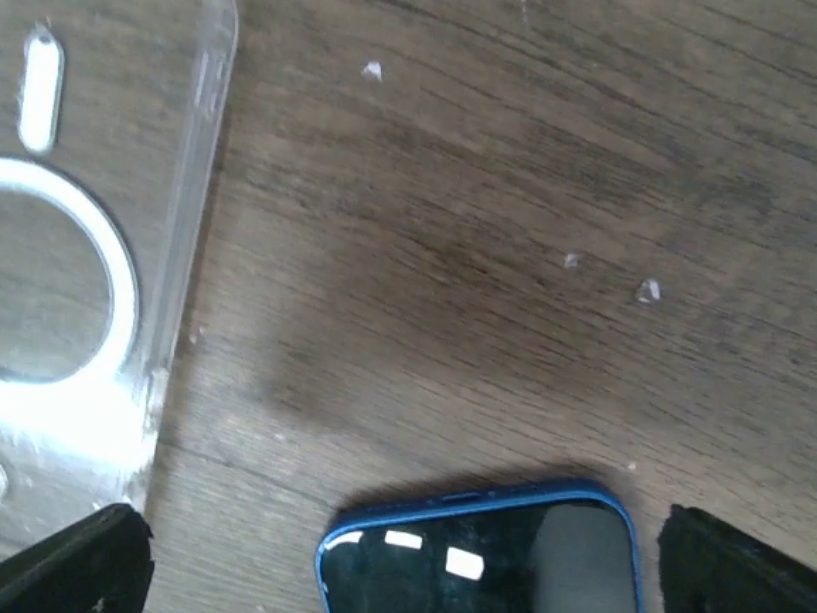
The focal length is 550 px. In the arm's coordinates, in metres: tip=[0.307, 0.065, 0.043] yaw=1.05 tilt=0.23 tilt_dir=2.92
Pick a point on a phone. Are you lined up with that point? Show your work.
Phone: pixel (497, 583)
Where the gripper would land: (413, 462)
Offset right in the image ≈ 0.020 m
Offset up in the image ≈ -0.025 m
Image right, in the arm's axes = (cos(yaw), sin(yaw)) = (cos(1.05), sin(1.05)) = (0.498, 0.867)
Image up, in the arm's axes = (-sin(yaw), cos(yaw)) = (-0.867, 0.498)
Move = offset right × image right + offset up × image up = 0.020 × (0.498, 0.867) + (-0.025) × (-0.867, 0.498) = (0.032, 0.005) m
Goal = tip + move = (0.307, 0.065) + (0.032, 0.005) = (0.339, 0.070) m
Distance to move = √(0.032² + 0.005²) = 0.032 m
Lined up (within 0.02 m)? 0.032 ≥ 0.02, so no
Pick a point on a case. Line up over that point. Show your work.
Case: pixel (53, 435)
Where the gripper would land: (413, 462)
Offset right in the image ≈ -0.087 m
Offset up in the image ≈ 0.003 m
Image right, in the arm's axes = (cos(yaw), sin(yaw)) = (cos(1.05), sin(1.05)) = (0.498, 0.867)
Image up, in the arm's axes = (-sin(yaw), cos(yaw)) = (-0.867, 0.498)
Move = offset right × image right + offset up × image up = -0.087 × (0.498, 0.867) + 0.003 × (-0.867, 0.498) = (-0.046, -0.074) m
Goal = tip + move = (0.307, 0.065) + (-0.046, -0.074) = (0.261, -0.009) m
Distance to move = √((-0.046)² + (-0.074)²) = 0.087 m
Lined up before the move (within 0.02 m)? 0.087 ≥ 0.02, so no
